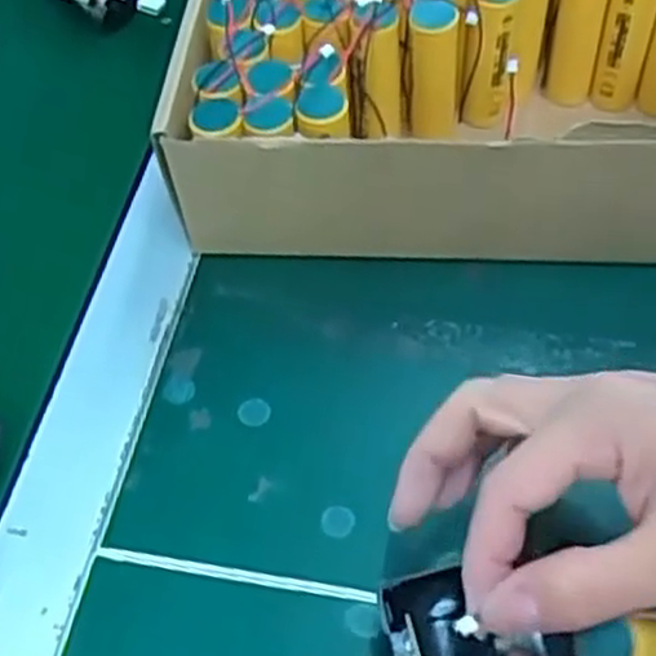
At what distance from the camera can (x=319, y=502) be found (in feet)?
1.20

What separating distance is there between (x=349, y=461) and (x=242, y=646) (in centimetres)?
8.1

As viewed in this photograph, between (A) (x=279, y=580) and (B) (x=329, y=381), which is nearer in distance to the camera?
(A) (x=279, y=580)

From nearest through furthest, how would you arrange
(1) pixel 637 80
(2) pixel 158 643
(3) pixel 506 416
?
(3) pixel 506 416 < (2) pixel 158 643 < (1) pixel 637 80

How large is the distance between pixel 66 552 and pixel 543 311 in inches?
8.54

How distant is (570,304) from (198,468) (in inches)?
6.75

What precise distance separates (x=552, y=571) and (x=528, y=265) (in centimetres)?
18.8

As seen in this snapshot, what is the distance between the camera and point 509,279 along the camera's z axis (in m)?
0.42

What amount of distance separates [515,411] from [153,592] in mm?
151

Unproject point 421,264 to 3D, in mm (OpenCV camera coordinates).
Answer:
(42, -28, 428)

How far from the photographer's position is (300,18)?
42.3cm

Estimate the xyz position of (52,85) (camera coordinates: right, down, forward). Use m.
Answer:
(-0.291, -0.255, 1.005)

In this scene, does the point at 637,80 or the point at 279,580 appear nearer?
the point at 279,580

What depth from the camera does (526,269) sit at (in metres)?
0.42

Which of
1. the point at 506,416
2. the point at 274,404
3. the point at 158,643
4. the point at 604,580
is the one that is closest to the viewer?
the point at 604,580

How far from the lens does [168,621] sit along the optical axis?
0.34 meters

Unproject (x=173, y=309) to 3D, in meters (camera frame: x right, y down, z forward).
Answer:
(-0.068, -0.008, 0.420)

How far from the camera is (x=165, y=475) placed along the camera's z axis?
376 millimetres

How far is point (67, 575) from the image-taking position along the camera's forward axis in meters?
0.35

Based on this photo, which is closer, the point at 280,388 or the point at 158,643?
the point at 158,643

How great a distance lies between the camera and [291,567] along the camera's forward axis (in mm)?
350

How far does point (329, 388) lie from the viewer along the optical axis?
1.296 feet

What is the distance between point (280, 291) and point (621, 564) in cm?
21.2
